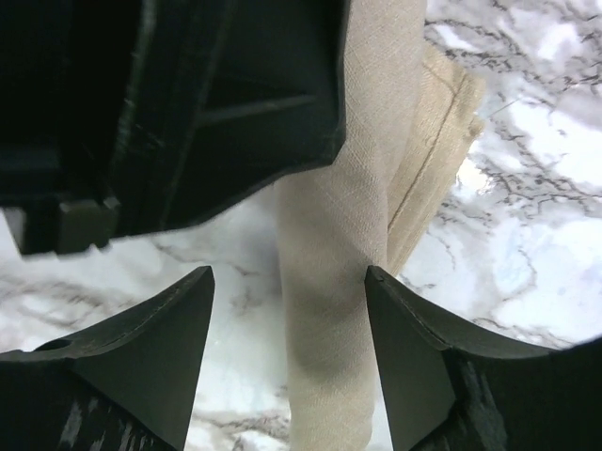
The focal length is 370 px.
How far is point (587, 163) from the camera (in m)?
0.171
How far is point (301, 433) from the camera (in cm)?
17.4
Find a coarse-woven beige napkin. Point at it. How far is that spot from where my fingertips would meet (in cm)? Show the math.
Where the fingertips would meet: pixel (288, 276), depth ~ 14.9 cm
Coarse-woven beige napkin: pixel (340, 211), depth ~ 14.3 cm
Forward = object depth - fingertip depth = 14.3 - 14.9 = -0.6 cm
Right of the fingertips ~ 2.0 cm
Down from the fingertips ~ -2.6 cm
Straight-line distance = sqrt(forward**2 + right**2 + down**2) = sqrt((-0.6)**2 + 2.0**2 + (-2.6)**2) = 3.3 cm
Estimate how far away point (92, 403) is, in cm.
6.4
